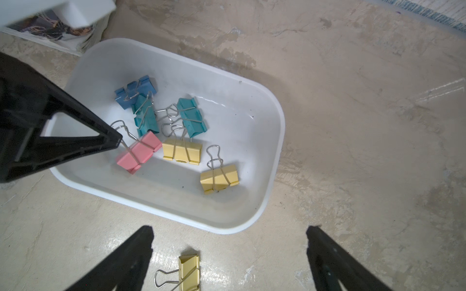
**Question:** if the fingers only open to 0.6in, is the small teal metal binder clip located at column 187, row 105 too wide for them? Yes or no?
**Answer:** Yes.

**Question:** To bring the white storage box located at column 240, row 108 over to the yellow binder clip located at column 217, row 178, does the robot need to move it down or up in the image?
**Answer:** Down.

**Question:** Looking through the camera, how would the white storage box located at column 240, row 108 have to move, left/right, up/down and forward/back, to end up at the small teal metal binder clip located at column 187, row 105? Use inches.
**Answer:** Left: 3.2in / up: 0.1in / back: 0.1in.

